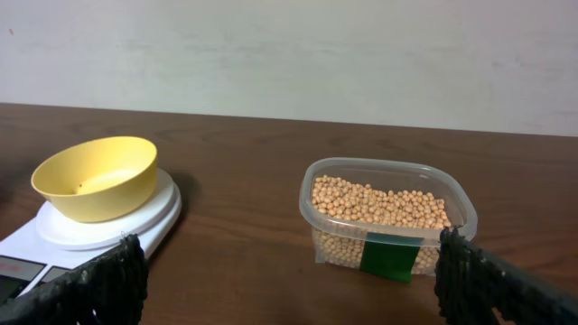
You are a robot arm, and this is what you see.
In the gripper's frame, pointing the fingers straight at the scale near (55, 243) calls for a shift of 8.9 inches left and 4.7 inches down.
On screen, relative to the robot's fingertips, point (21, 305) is lower.
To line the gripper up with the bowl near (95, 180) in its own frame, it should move 9.0 inches left and 3.7 inches down.
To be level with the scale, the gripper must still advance 5.9 inches.
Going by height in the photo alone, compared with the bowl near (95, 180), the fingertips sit lower.
